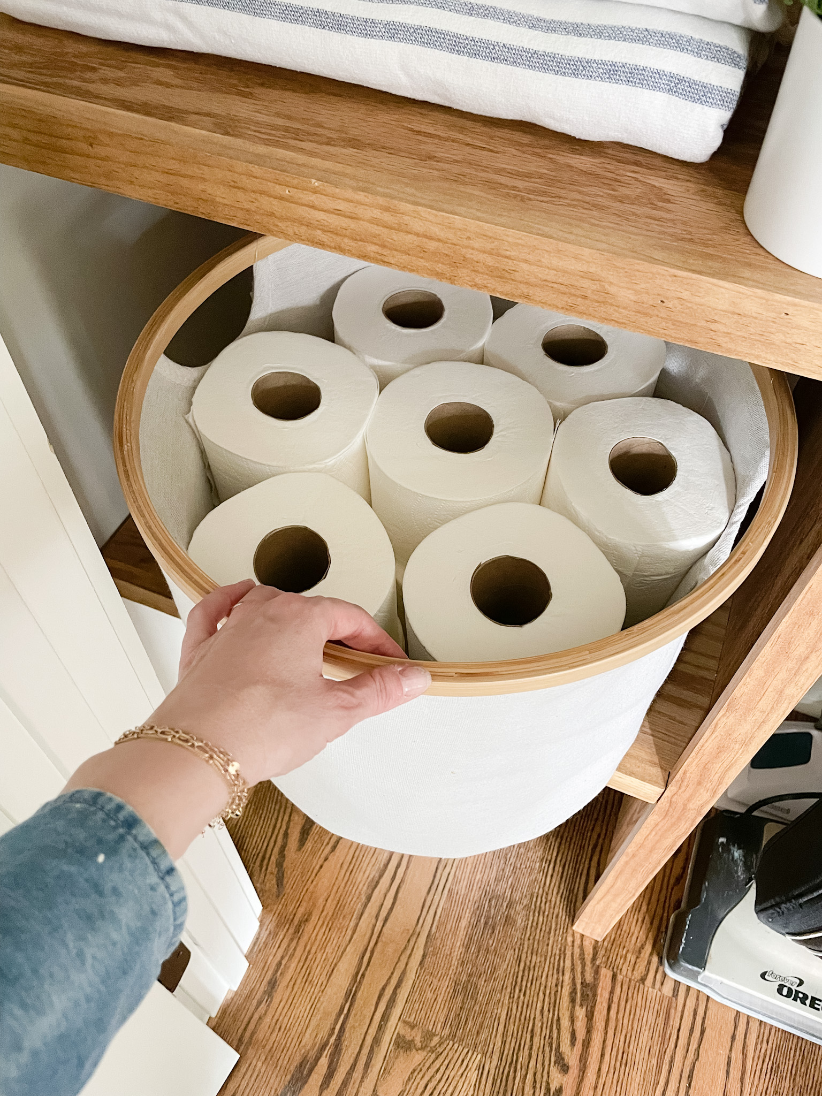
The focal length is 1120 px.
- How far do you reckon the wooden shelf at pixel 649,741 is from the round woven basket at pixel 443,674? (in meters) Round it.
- Approx. 0.32m
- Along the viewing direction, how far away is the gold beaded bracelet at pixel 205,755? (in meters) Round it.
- Approx. 0.51m
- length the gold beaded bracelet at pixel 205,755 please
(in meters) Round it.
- Approx. 0.06m
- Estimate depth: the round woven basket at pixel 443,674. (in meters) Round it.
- Approx. 0.60m
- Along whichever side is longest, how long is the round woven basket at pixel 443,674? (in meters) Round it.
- Approx. 0.36m
